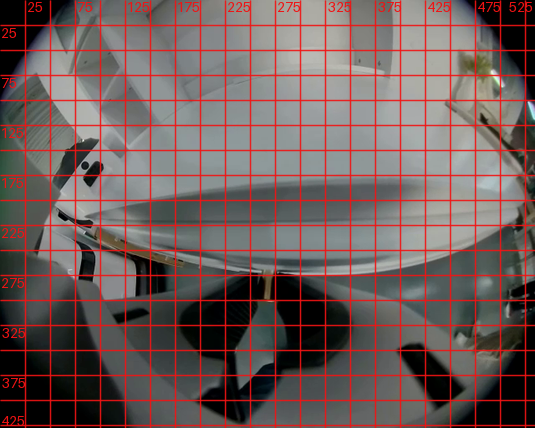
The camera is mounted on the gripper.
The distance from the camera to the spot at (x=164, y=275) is 95.2 centimetres.
